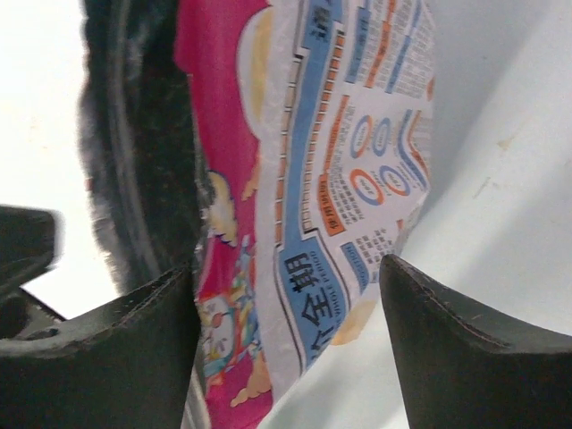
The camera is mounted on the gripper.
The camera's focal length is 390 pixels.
What's the distance from my viewpoint to the surface at (97, 337)?
=> 7.3cm
What's the distance from my viewpoint to the surface at (69, 49)?
=> 40.0cm
What's the distance from my viewpoint to the surface at (29, 54)?
=> 40.5cm
